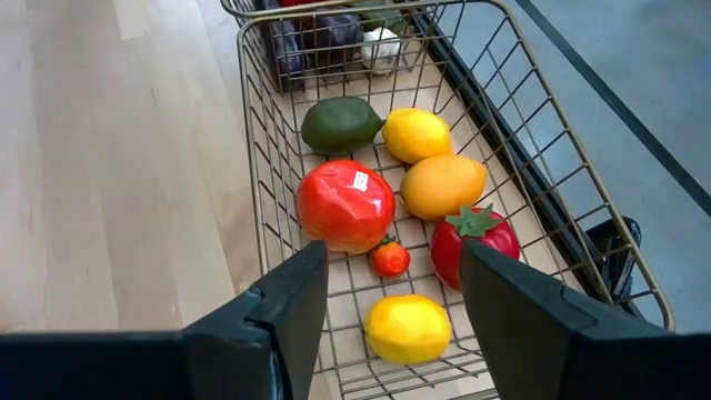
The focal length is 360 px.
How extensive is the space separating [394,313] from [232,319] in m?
0.22

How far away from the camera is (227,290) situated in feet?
1.02

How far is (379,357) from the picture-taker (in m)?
0.30

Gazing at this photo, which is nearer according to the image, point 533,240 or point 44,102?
point 533,240

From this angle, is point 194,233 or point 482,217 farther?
point 194,233

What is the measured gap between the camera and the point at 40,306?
11.60 inches

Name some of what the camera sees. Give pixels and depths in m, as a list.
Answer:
- tomato [344, 205]: 0.280 m

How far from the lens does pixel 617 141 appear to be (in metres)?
1.52

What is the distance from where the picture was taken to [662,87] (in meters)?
1.67

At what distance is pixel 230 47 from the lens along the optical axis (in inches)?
16.76

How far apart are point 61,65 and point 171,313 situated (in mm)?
316

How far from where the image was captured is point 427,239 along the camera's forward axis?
0.34 m

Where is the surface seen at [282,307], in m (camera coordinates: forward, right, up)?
(0.068, -0.014, -0.020)

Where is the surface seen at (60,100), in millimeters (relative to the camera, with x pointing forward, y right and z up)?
(379, -312, 104)

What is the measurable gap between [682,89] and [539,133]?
0.80 meters

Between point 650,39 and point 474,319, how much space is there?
7.882 feet

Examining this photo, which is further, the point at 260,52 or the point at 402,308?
the point at 260,52

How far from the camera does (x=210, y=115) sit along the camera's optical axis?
384 millimetres
